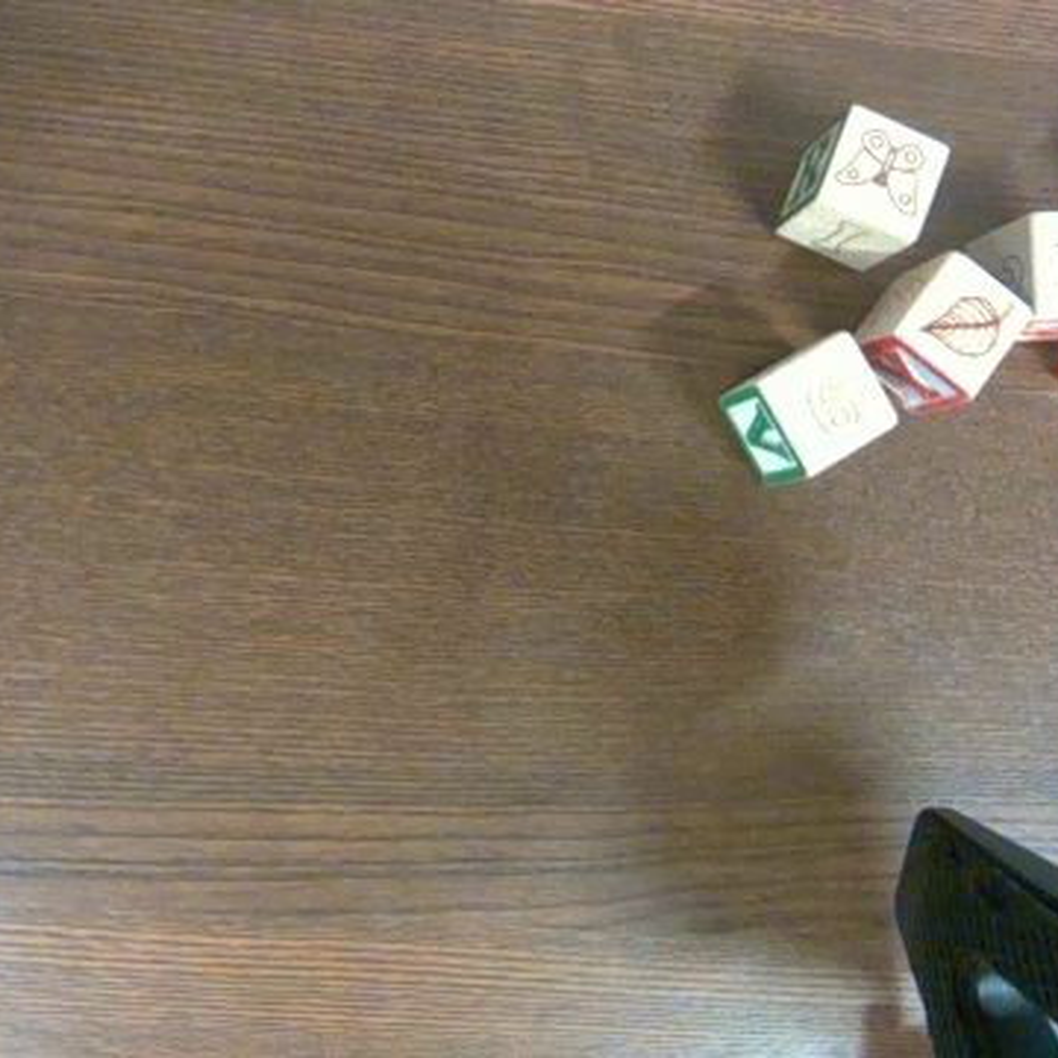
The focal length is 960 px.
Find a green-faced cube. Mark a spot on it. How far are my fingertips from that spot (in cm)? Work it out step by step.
Where the fingertips would meet: at (431, 869), depth ≈ 9.5 cm
Green-faced cube: at (812, 409), depth ≈ 25.6 cm
Ahead = object depth - fingertip depth = 25.6 - 9.5 = 16.1 cm
Right of the fingertips ≈ 10.1 cm
Down from the fingertips ≈ -6.7 cm
Distance = √(ahead² + right² + down²) = √(16.1² + 10.1² + (-6.7)²) = 20.2 cm
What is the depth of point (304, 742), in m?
0.273
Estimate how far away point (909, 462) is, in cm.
29.0
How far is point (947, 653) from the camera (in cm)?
28.9
